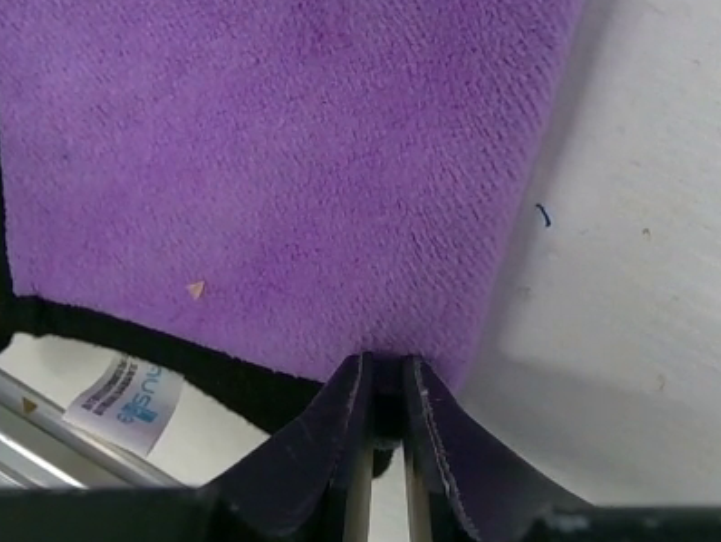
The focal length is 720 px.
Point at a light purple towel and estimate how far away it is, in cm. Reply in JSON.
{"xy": [276, 57], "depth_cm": 13.7}
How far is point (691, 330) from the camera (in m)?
0.138
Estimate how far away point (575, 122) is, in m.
0.131
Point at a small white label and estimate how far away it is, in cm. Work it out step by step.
Position in the image: (127, 406)
Opposite edges: (95, 384), (168, 421)
Span in pixels = sqrt((168 - 95)^2 + (421 - 384)^2) = 82 px
Physical span: about 1.9 cm
Distance from the camera = focal length * physical span / span in pixels = 720 * 1.9 / 82 = 16.7 cm
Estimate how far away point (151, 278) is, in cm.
16.5
